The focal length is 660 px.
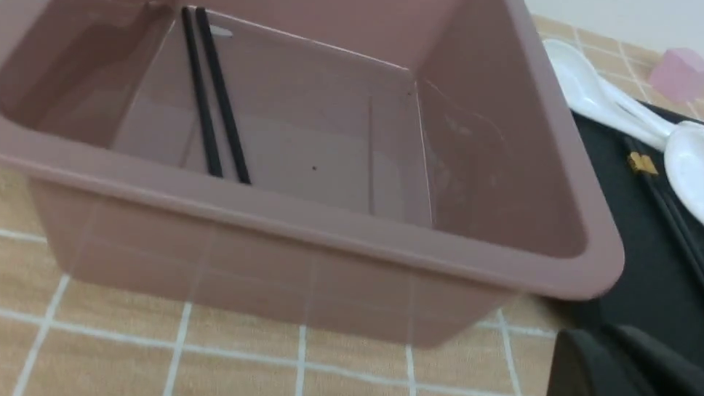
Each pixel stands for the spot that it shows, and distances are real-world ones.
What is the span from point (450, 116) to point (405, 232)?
19.7 centimetres

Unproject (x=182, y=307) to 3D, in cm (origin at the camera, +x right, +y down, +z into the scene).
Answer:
(-6.8, 4.4, 26.0)

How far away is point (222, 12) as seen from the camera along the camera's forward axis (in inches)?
16.97

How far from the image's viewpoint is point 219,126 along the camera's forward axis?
35.1 cm

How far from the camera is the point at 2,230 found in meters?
0.26

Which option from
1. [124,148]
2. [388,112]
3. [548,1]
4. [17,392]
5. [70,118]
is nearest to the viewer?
[17,392]

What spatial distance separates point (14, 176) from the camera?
280mm

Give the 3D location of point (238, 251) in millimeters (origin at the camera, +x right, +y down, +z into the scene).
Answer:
(-38, 18, 217)

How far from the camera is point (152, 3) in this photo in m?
0.37

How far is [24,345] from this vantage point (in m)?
0.23

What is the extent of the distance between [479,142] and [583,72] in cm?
20.3

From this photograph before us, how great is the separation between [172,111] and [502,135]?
0.17 metres

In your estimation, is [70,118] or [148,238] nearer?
[148,238]

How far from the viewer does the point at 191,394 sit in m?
0.23

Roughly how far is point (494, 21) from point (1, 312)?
284 millimetres

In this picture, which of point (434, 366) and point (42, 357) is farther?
point (434, 366)

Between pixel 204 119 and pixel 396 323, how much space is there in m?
0.16

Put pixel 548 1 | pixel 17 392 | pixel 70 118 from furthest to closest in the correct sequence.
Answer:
pixel 548 1 > pixel 70 118 > pixel 17 392

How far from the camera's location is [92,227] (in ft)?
0.70

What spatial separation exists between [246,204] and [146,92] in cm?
19.5

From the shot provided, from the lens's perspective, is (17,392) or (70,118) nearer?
(17,392)

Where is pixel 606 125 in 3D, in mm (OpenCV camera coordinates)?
(187, -53, 487)

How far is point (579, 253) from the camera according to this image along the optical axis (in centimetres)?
22.8
